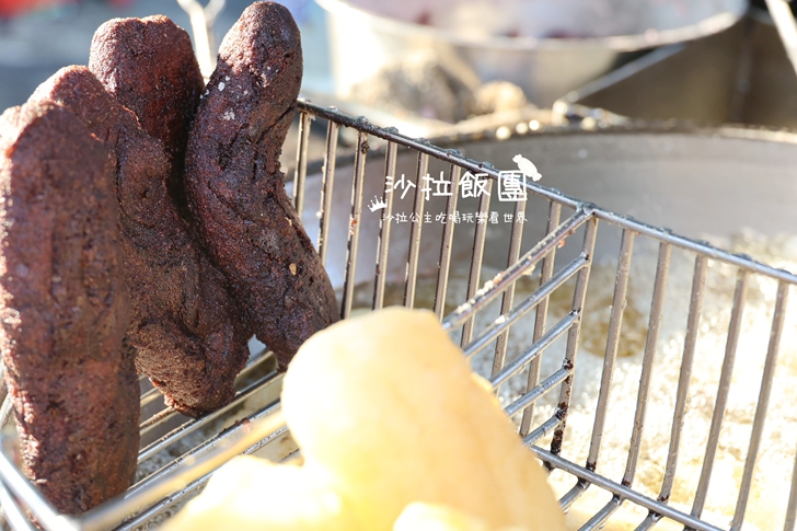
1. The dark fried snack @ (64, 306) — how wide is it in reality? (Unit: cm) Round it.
6
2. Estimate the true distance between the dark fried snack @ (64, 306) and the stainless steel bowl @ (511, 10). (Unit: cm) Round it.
72
